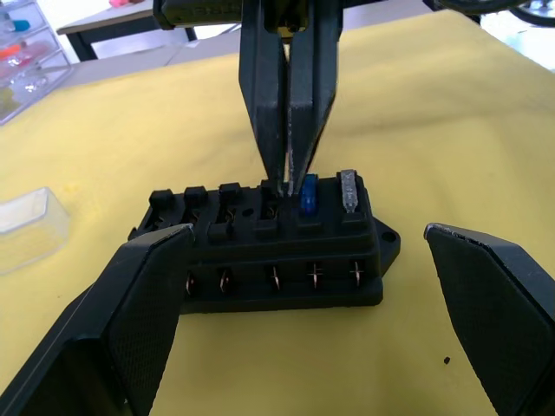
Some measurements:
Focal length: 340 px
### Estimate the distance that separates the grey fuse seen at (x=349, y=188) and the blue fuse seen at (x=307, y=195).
14 millimetres or so.

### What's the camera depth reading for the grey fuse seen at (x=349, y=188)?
About 116 millimetres.

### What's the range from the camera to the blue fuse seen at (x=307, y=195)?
The blue fuse seen at (x=307, y=195) sits about 116 millimetres away.

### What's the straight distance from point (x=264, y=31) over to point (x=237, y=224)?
Just about 67 millimetres.

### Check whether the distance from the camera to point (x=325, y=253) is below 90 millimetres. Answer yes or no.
No.

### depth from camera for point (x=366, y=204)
Around 115 millimetres.

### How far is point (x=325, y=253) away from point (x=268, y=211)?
29 millimetres or so.

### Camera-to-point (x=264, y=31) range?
I'd say 112 millimetres.

